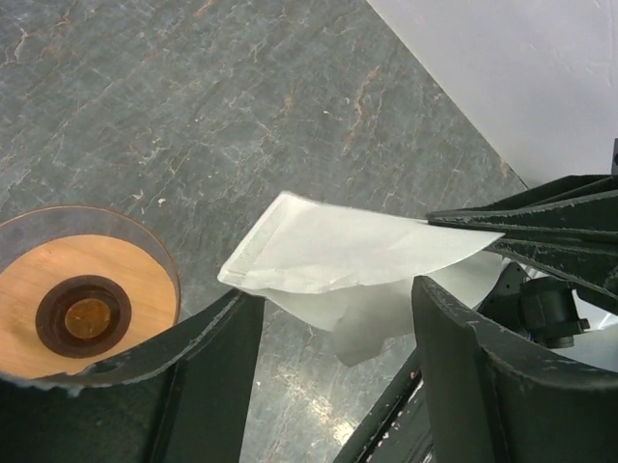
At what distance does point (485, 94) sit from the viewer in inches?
28.14

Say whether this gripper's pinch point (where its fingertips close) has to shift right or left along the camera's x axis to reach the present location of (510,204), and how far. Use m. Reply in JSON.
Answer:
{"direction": "right", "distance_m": 0.083}

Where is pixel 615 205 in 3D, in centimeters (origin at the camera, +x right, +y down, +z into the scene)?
(10.4, -0.9, 13.3)

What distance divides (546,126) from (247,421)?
25.69 inches

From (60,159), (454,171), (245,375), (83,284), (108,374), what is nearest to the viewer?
(108,374)

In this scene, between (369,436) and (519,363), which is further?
(369,436)

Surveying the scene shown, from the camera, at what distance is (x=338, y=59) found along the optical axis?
65.4 centimetres

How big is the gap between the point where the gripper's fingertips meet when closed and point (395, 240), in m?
0.029

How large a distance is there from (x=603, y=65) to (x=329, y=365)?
1.891 feet

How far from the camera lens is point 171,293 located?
329mm

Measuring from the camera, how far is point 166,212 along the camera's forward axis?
491 mm

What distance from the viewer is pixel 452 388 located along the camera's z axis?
0.094 meters

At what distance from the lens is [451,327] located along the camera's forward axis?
9.5 cm

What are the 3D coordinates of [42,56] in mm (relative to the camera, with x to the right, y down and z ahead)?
(-301, -199, 495)

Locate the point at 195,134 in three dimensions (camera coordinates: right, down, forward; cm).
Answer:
(-14.0, -12.1, 53.1)

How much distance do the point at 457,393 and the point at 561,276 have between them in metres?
0.087

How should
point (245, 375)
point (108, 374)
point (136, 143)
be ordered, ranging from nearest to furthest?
point (108, 374) → point (245, 375) → point (136, 143)

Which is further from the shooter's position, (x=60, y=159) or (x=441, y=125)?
(x=441, y=125)

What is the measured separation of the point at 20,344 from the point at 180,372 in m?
0.277

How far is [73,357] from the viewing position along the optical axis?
0.971ft

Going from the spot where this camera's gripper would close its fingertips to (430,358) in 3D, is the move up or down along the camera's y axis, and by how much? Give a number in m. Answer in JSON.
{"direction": "down", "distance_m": 0.018}

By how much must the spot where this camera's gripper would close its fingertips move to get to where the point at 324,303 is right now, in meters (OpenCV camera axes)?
(-0.004, 0.008, 0.005)

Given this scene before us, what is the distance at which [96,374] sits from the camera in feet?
0.228

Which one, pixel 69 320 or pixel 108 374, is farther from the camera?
pixel 69 320

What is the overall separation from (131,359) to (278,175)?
0.485m

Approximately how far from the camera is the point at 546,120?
0.677 m

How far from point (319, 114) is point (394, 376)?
0.378 m
